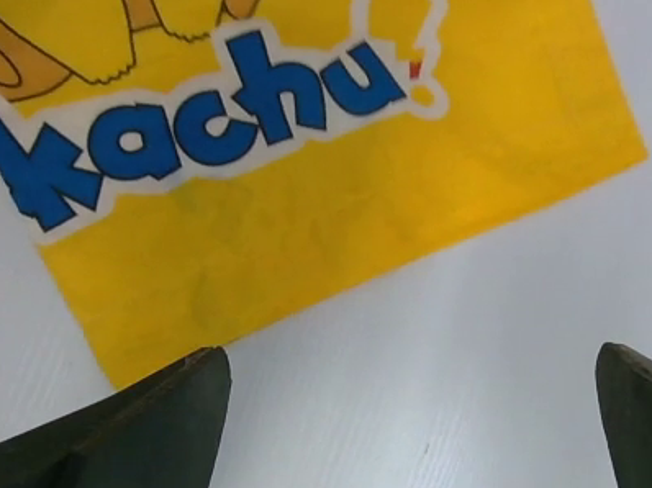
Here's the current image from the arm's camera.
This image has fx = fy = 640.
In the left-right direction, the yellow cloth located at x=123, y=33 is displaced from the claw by 16 cm left.
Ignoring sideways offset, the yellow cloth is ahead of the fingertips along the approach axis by 25 cm.
